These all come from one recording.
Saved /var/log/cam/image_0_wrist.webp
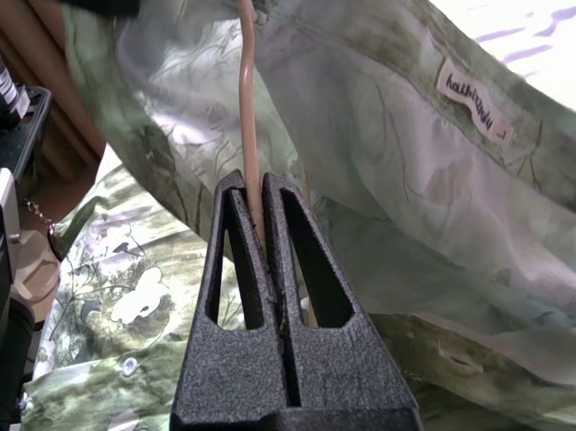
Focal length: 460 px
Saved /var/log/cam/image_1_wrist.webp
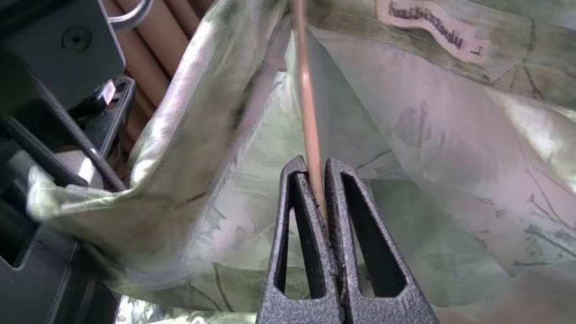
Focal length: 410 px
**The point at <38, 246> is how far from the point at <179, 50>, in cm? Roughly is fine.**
The distance is about 117 centimetres.

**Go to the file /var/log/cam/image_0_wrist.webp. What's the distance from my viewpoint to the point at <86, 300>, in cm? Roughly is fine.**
About 36 centimetres from the camera.

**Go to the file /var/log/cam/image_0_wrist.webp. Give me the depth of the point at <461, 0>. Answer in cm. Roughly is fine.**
It's about 50 centimetres away.

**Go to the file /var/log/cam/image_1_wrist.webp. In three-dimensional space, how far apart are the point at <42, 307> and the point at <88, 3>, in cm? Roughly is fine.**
Straight line: 35 centimetres.

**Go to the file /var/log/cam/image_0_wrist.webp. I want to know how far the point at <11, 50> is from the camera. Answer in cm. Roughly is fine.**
Estimated at 125 centimetres.

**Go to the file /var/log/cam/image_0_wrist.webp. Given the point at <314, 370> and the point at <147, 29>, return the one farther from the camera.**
the point at <147, 29>

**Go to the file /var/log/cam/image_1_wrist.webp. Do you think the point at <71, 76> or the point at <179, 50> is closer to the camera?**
The point at <71, 76> is closer.

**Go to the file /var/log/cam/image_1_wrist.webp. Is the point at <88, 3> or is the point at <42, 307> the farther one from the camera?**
It would be the point at <42, 307>.

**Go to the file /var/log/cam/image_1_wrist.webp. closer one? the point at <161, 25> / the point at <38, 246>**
That would be the point at <38, 246>.

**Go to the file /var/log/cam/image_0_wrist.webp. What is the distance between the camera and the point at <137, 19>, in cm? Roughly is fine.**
Roughly 15 centimetres.

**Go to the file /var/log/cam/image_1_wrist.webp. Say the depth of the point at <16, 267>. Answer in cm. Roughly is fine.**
Approximately 36 centimetres.

